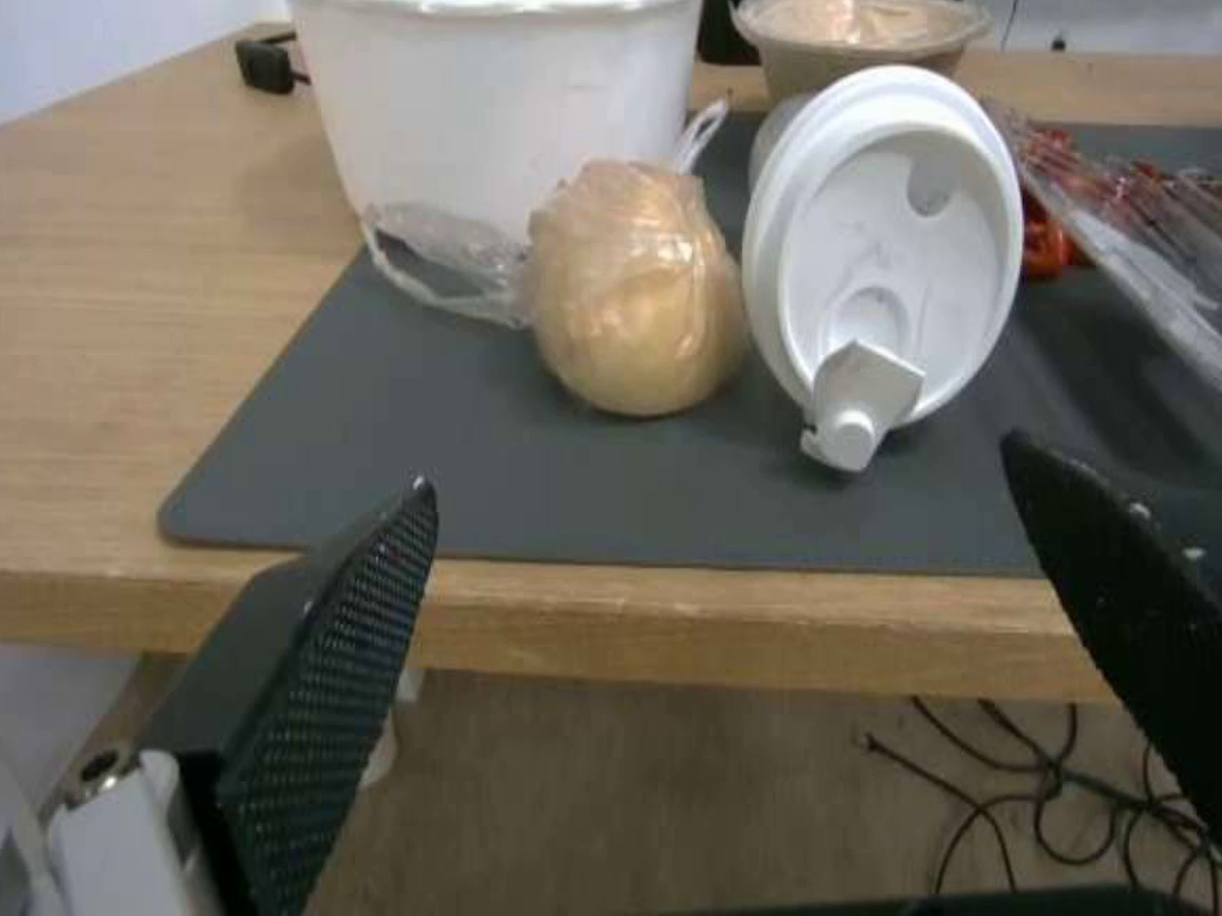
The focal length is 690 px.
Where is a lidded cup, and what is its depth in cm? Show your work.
Position in the image: (884, 258)
Endpoints: (741, 270), (1020, 270)
Span in the image = 1020 − 741 = 279 px
Physical span ≈ 8.6 cm
Depth = focal length × physical span / span in the image = 690 × 8.6 / 279 = 21.3 cm
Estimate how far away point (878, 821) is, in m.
1.022
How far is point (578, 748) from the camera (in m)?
1.087
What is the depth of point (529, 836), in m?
0.998
